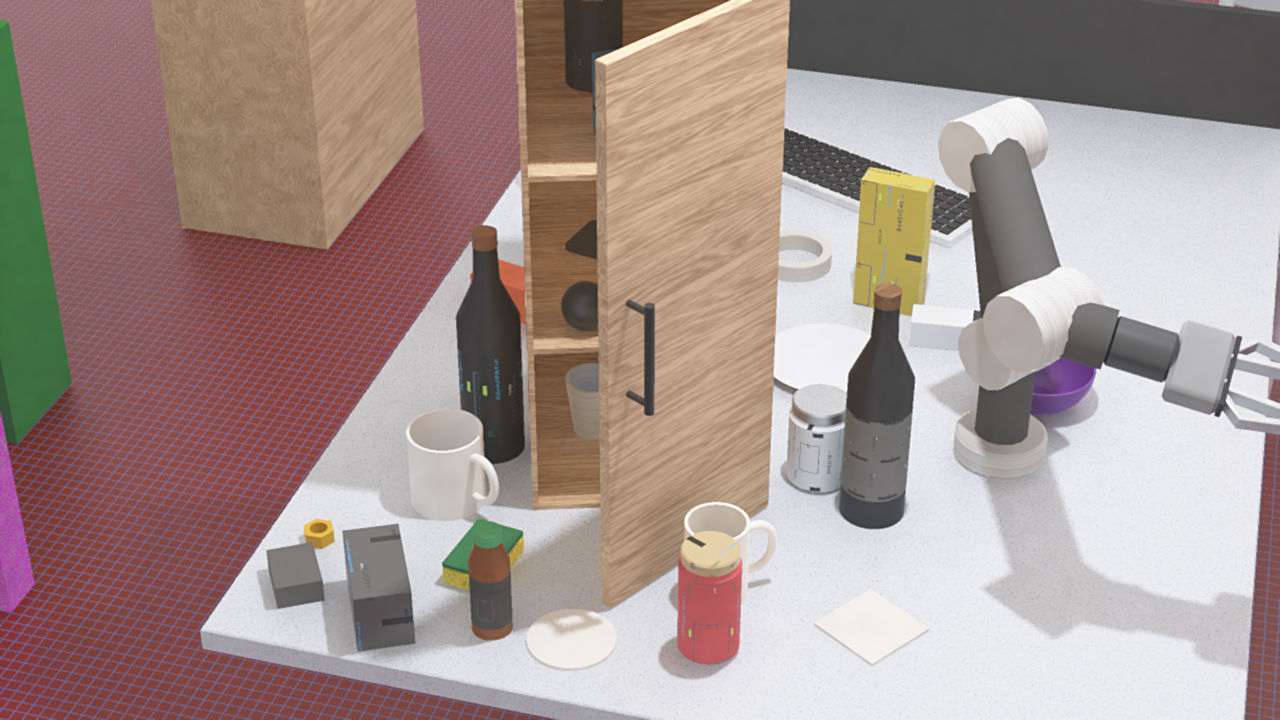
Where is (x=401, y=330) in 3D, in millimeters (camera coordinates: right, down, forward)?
(-458, -57, 4131)

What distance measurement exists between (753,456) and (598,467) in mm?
217

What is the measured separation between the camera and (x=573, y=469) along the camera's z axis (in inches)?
101.19

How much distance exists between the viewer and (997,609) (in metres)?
2.37

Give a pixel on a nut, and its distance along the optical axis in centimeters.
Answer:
(319,533), 245.0 centimeters

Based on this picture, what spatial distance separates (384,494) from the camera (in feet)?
8.33

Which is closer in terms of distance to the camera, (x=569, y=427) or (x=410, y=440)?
(x=410, y=440)

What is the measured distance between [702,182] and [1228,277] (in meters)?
1.08

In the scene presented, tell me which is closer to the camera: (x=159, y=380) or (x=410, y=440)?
(x=410, y=440)

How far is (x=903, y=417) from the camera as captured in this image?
2.41 meters

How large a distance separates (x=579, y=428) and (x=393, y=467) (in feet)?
0.75

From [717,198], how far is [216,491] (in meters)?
1.74

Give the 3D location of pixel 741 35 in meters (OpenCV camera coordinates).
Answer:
(0.101, -0.322, 2.131)

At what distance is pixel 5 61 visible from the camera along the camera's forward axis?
358.2cm

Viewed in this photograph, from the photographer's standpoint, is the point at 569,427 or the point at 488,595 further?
the point at 569,427

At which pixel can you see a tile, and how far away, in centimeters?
[871,627], 233.4 centimeters

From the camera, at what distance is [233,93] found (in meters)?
4.24

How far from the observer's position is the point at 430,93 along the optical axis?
497.9 cm

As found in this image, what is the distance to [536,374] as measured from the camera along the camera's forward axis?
107.88 inches
